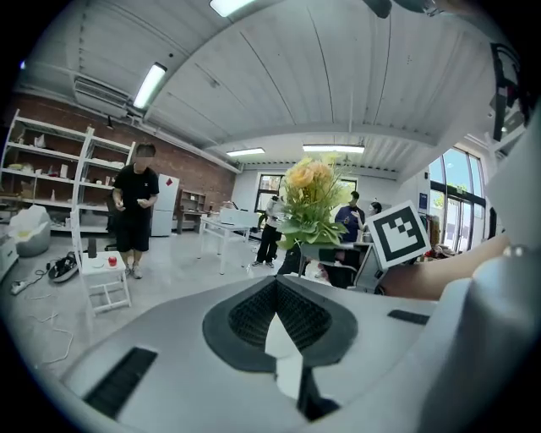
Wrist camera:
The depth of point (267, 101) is 1.7 metres.
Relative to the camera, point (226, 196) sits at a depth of 4.7 metres.
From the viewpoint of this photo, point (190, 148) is 2.9 metres away.
